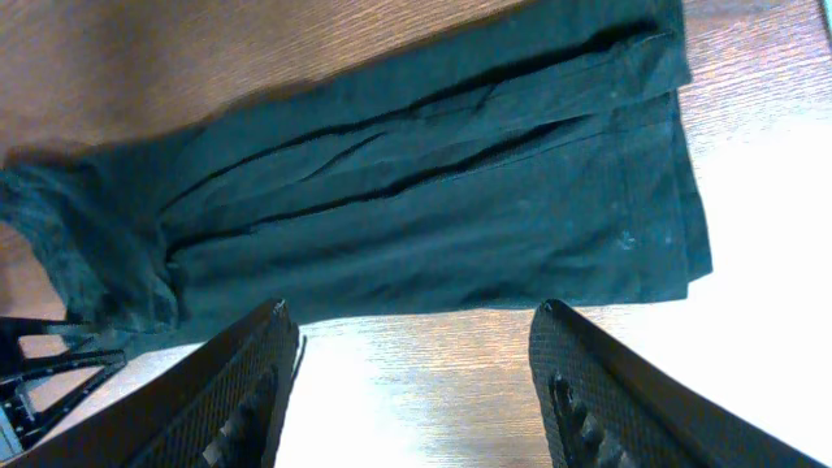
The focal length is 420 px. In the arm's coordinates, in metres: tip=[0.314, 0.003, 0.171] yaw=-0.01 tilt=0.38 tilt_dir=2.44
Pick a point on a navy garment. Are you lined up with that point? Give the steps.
Navy garment: at (466, 181)
Spot straight below the gripper: (499, 235)
Error right in the image ≈ -0.020 m
Error up in the image ≈ 0.034 m
Image right, in the arm's axes = (cos(yaw), sin(yaw)) = (cos(-0.01), sin(-0.01)) = (1.000, -0.010)
Image up, in the arm's axes = (-sin(yaw), cos(yaw)) = (0.010, 1.000)
Move = error right × image right + error up × image up = -0.020 × (1.000, -0.010) + 0.034 × (0.010, 1.000) = (-0.020, 0.034) m
Goal = tip + move = (0.314, 0.003) + (-0.020, 0.034) = (0.294, 0.037) m
Distance to move = √((-0.020)² + 0.034²) = 0.039 m
Lined up (within 0.02 m)? 0.039 ≥ 0.02, so no
